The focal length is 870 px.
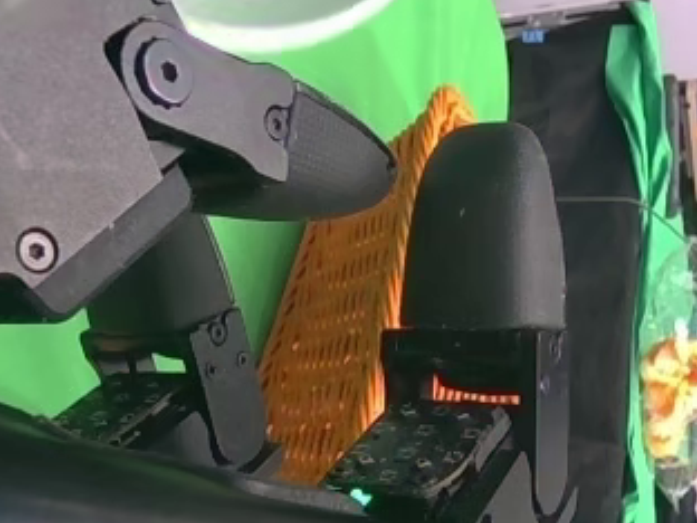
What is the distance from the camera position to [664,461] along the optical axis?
105.3cm

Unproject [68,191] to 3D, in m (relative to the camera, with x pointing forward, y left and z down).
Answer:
(0.101, 0.031, -0.008)

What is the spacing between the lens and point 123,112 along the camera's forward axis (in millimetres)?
108

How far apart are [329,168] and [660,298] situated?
3.318 feet

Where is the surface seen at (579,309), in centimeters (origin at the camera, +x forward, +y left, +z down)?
(101.6, -27.6, 5.8)

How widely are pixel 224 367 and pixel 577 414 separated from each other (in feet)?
2.726

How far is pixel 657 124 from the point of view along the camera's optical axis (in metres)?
1.181

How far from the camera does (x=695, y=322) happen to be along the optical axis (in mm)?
1059

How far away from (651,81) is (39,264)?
1.216 meters

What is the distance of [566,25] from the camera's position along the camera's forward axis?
1293mm

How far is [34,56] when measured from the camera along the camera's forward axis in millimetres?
99

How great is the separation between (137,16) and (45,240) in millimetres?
31

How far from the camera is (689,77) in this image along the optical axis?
2.896 m

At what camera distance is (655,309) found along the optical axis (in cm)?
107.1

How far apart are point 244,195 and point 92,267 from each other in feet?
0.119

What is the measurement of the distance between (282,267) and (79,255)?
351 mm

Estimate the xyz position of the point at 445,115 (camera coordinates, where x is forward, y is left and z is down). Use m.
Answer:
(0.450, -0.050, -0.074)

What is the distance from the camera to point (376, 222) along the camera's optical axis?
0.431 metres
